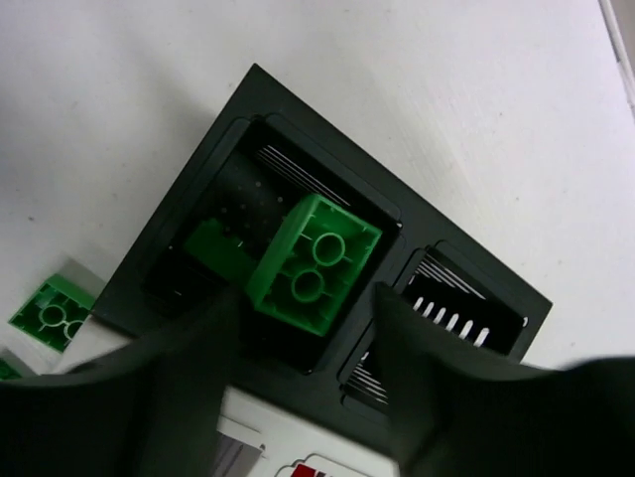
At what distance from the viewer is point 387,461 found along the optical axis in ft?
0.608

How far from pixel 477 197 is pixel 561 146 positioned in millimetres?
105

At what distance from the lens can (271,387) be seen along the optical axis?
16.1cm

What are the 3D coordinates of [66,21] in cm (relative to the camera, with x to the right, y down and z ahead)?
(-14.8, -12.9, 22.8)

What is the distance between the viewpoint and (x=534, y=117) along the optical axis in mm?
348

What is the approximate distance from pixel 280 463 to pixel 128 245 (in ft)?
0.550

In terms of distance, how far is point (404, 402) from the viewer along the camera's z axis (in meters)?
0.096

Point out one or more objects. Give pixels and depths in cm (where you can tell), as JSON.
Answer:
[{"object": "green lego", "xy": [313, 260]}, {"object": "black bin", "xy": [327, 148], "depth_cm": 15.4}, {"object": "white bin", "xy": [266, 450], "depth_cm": 16.3}]

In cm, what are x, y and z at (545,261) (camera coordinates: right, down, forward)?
(21.8, 2.0, 37.5)

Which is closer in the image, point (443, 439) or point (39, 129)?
point (443, 439)

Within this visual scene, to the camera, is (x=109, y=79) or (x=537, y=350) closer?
(x=109, y=79)

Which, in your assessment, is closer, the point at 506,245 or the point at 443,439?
the point at 443,439

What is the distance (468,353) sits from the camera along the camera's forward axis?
80mm

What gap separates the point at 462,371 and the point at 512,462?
18 mm

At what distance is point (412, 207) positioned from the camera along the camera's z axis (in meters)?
0.170

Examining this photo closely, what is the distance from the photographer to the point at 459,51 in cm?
31.4

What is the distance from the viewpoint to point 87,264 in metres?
0.249

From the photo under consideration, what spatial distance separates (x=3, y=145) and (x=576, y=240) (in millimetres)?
471
